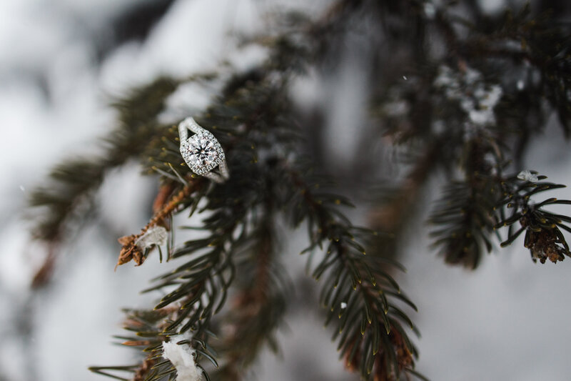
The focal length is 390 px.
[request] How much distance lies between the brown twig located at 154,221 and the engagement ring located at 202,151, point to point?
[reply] approximately 2.2 centimetres
